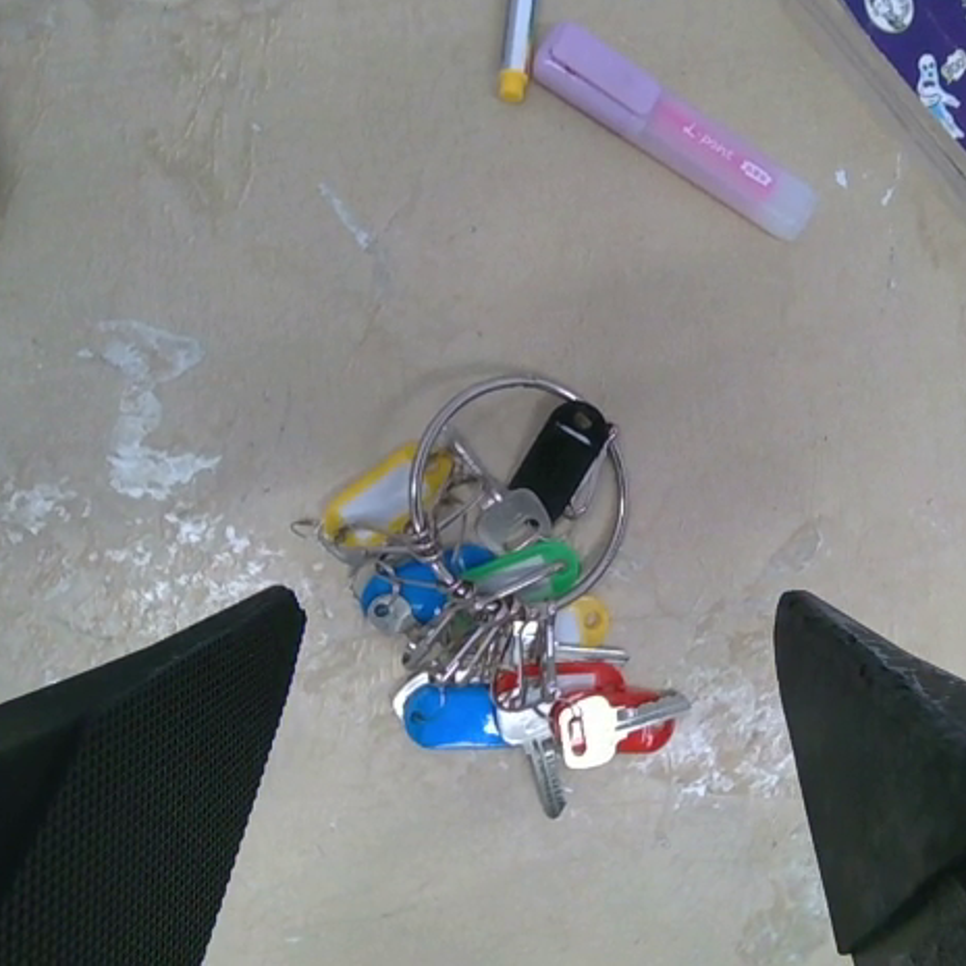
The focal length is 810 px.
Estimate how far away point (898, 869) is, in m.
0.09
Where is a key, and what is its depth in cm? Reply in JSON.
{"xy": [593, 726], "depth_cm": 29.0}
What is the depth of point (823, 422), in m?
0.32
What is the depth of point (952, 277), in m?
0.34
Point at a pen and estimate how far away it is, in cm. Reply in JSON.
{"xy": [514, 77], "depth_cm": 28.7}
